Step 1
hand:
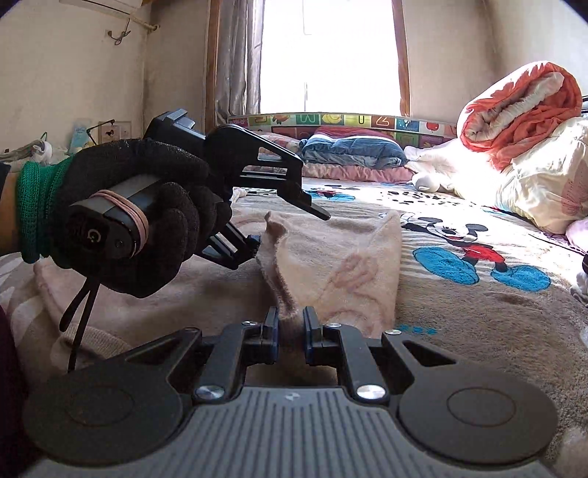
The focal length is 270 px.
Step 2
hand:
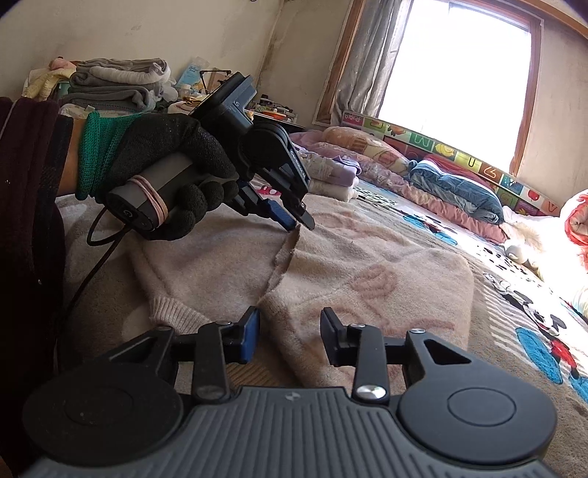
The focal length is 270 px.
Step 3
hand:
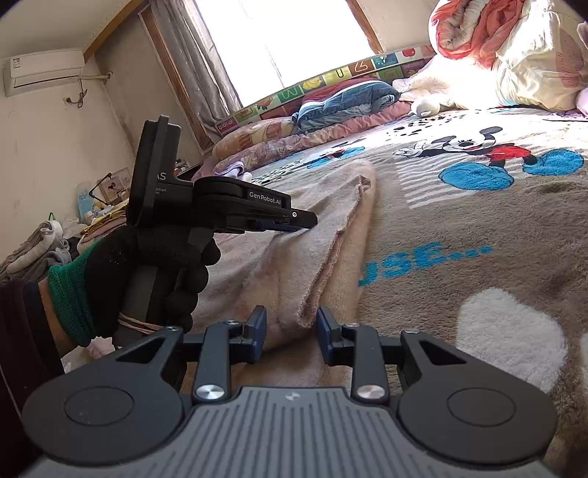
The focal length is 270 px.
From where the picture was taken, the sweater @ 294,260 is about 21 cm away.
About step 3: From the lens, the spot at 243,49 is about 156 cm away.
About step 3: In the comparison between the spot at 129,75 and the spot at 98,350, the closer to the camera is the spot at 98,350.
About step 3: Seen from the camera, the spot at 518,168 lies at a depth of 23 cm.
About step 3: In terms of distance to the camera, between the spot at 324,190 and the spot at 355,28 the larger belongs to the spot at 355,28.
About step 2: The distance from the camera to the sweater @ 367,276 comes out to 25 cm.
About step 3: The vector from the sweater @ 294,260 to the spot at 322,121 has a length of 125 cm.
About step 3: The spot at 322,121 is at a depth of 127 cm.
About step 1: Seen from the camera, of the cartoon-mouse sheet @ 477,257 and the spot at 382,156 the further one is the spot at 382,156.
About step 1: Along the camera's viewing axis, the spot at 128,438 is 4 cm out.
